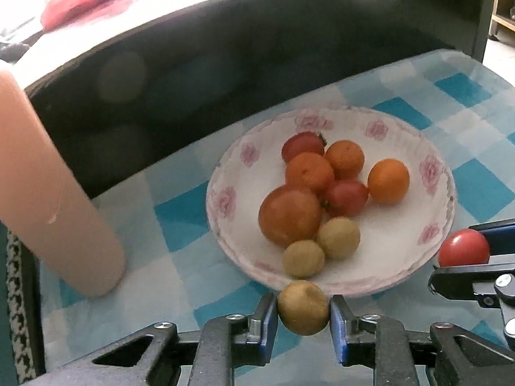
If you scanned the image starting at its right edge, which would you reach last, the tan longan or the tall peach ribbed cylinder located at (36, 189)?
The tall peach ribbed cylinder

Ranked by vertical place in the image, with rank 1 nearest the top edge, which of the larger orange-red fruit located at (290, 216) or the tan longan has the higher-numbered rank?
The tan longan

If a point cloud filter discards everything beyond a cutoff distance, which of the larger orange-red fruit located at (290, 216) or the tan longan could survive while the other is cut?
The tan longan

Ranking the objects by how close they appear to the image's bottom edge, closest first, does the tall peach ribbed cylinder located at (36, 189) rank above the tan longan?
No

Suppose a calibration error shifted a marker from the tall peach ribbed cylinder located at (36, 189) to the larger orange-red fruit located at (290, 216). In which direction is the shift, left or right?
Right

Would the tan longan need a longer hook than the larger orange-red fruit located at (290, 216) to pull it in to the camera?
No

